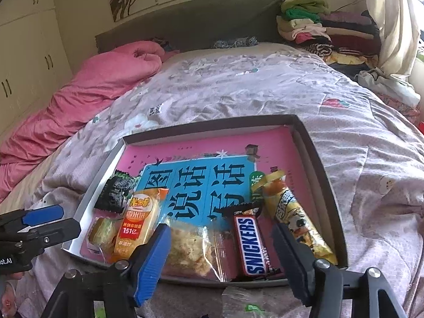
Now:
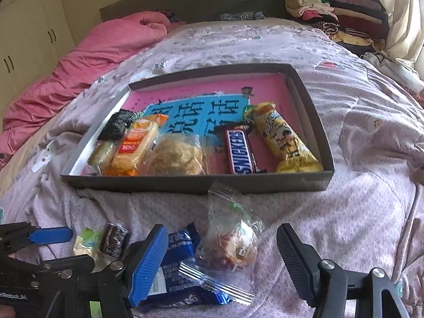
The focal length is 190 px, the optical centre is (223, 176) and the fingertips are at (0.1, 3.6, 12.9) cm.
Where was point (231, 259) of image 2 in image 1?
out of view
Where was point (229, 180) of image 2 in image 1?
[243, 286]
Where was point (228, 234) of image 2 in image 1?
out of view
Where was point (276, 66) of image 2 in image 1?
[282, 118]
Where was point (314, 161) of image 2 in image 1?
[329, 253]
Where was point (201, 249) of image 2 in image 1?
out of view
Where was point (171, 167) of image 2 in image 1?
[180, 264]
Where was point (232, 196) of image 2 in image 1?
[246, 295]
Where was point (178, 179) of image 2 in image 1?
[189, 283]
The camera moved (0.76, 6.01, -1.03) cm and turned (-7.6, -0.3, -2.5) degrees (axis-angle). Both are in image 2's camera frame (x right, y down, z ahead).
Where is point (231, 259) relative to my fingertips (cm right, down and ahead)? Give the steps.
Same point in image 1: out of view, so can't triangulate
Estimated depth ≈ 11.2 cm
Right of the camera ≈ 0.5 cm
Down from the camera ≈ 5.2 cm
Offset = (right, down, depth) - fingertips = (0.5, 5.2, 11.2) - (0.1, 3.6, 12.9) = (0.4, 1.6, -1.7) cm
Between the fingers? maybe
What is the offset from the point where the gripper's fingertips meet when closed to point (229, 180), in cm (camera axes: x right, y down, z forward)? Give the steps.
Same point in image 1: (243, 286)
Lens distortion: too large to triangulate
Estimated depth ≈ 14.1 cm
Right of the camera = (x - centre x) * depth / focal length = (229 - 223) * 14.1 / 190 = 0.4 cm
Down from the camera = (y - centre y) * depth / focal length = (180 - 176) * 14.1 / 190 = 0.3 cm
Offset = (right, down, depth) - fingertips = (0.4, 0.3, 14.1) - (0.1, 3.6, 12.9) = (0.3, -3.3, 1.2) cm
Between the fingers? no
